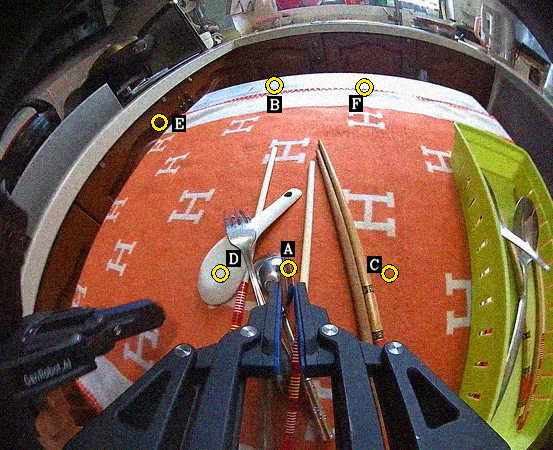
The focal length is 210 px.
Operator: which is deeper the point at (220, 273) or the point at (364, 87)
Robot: point at (364, 87)
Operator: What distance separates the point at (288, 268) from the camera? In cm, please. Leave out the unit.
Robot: 14.7
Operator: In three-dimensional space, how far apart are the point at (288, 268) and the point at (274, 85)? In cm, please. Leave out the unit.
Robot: 38.7
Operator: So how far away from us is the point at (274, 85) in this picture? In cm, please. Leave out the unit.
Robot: 35.1
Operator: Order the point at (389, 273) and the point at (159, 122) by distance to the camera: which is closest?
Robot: point at (389, 273)
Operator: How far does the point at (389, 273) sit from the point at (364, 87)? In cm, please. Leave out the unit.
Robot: 32.9
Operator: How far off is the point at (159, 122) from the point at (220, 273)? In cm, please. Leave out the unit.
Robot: 48.5
